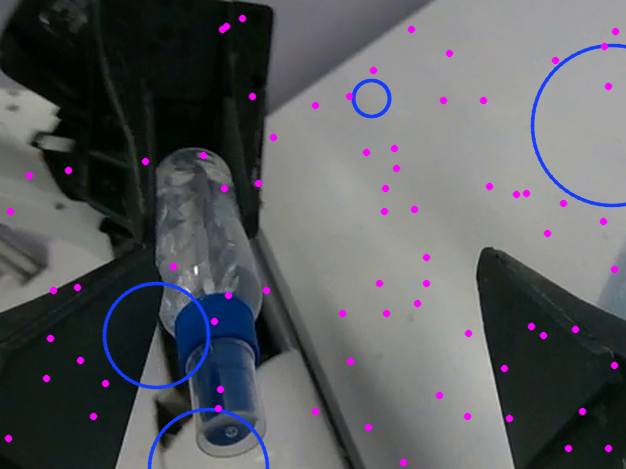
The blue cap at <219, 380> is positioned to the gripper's left.
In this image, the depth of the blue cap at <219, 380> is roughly 146 millimeters.
